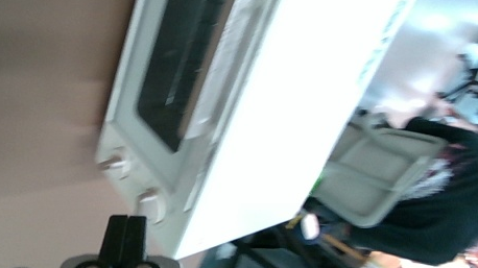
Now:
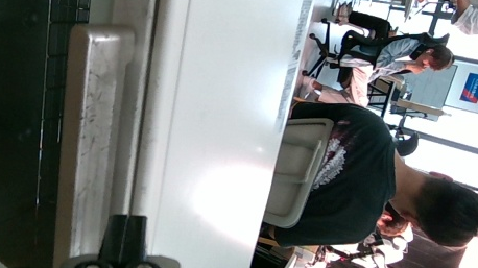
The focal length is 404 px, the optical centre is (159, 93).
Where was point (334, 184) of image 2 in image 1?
[427, 200]
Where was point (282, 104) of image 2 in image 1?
[361, 74]
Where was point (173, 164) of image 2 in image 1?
[267, 75]
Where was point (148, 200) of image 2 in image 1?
[247, 90]
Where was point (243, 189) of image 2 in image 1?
[313, 124]
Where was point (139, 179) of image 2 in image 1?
[245, 75]
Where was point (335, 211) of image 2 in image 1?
[418, 227]
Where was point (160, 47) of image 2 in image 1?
[277, 1]
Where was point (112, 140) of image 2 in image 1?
[236, 49]
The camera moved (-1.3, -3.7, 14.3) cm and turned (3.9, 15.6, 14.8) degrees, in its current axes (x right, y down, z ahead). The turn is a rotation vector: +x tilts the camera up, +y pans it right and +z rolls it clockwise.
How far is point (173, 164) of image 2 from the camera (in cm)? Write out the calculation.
Match in image 1: (267, 75)
Lens distortion: small
Corrected for the turn = (267, 75) rotated by (-3.9, -15.6, -14.8) degrees = (151, 90)
Parallax in y = 90 - 164 = -74 px
Pixels from centre = 90 - 93 = -3 px
Depth = (focal length · move down - pixels from centre · move ahead) / parallax = (404 · (-3.7) - (-3) · 14.3) / (-74) = (-1494.8 - (-42.9)) / (-74) = -1451.9 / (-74) = 19.6 cm
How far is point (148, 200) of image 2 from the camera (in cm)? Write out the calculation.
Match in image 1: (247, 90)
Lens distortion: small
Corrected for the turn = (247, 90) rotated by (-3.9, -15.6, -14.8) degrees = (137, 109)
Parallax in y = 109 - 200 = -91 px
Pixels from centre = 109 - 93 = 16 px
Depth = (focal length · move down - pixels from centre · move ahead) / parallax = (404 · (-3.7) - 16 · 14.3) / (-91) = (-1494.8 - 228.8) / (-91) = -1723.6 / (-91) = 18.9 cm
